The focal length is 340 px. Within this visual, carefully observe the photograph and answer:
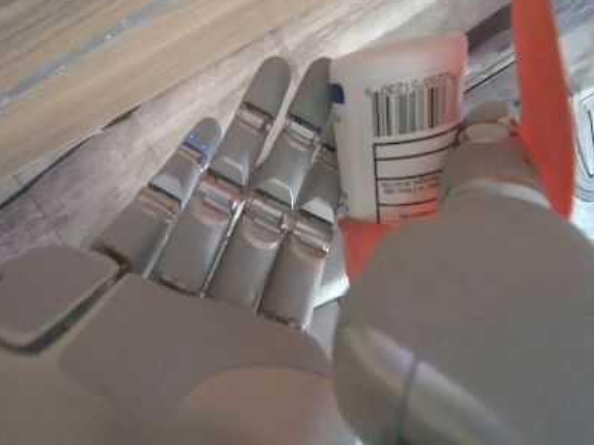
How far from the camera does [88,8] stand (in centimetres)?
19.5

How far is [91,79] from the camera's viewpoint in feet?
0.975

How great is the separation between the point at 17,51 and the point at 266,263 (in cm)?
22.2

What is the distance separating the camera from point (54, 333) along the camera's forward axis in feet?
0.183

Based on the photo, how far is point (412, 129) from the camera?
9.8 centimetres

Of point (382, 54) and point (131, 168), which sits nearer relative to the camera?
point (382, 54)

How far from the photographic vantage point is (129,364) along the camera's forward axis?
0.058 m

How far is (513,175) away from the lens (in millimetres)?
86

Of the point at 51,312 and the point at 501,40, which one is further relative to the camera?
the point at 501,40

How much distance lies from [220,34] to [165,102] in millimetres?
158

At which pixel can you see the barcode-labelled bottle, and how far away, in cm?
(405, 123), 9.8 cm

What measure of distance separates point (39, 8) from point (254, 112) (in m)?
0.157

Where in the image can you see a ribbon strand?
[534, 54]

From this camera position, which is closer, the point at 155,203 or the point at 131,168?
the point at 155,203

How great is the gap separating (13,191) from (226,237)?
0.604 metres

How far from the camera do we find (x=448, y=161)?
9.9 cm

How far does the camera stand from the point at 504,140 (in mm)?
97

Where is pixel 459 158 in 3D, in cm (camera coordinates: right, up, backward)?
(4.0, 1.5, -9.5)

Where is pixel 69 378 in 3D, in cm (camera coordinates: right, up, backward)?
(-3.8, -2.4, -5.2)
